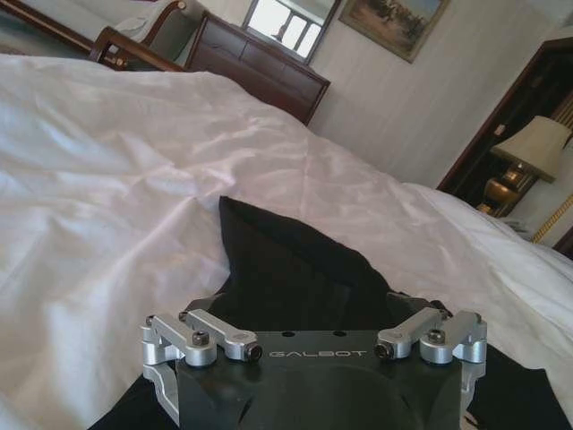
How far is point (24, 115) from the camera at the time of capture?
0.358 meters

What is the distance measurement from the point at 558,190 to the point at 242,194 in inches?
98.86

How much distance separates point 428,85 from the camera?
3.339m

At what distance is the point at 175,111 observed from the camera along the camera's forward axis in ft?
2.282

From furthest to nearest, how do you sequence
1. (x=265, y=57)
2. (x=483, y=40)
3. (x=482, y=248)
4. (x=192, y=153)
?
(x=483, y=40), (x=265, y=57), (x=482, y=248), (x=192, y=153)

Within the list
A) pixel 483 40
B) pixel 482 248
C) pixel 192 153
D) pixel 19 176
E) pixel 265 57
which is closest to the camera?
pixel 19 176

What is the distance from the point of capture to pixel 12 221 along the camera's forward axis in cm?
26.7

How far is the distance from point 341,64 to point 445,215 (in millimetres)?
2401

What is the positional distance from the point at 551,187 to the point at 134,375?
2.799 meters

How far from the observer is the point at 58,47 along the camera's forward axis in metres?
2.849

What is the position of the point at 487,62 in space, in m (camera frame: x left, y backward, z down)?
(-1.845, -3.249, -1.462)

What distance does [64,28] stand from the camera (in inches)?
100.57

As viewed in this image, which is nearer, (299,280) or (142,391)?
(142,391)

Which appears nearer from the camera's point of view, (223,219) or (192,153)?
(223,219)

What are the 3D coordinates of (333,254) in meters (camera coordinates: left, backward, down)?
(-0.057, -0.445, 0.044)

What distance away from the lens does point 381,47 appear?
3231mm

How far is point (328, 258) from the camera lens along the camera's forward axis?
44.1 cm

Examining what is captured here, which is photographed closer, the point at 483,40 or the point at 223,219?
the point at 223,219

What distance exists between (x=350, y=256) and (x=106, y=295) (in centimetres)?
29.1

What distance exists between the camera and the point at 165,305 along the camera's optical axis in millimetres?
272

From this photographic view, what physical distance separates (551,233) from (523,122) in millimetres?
1515

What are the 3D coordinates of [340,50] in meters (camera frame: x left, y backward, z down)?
(-0.483, -3.254, -1.566)

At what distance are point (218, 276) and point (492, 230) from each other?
113.9 cm
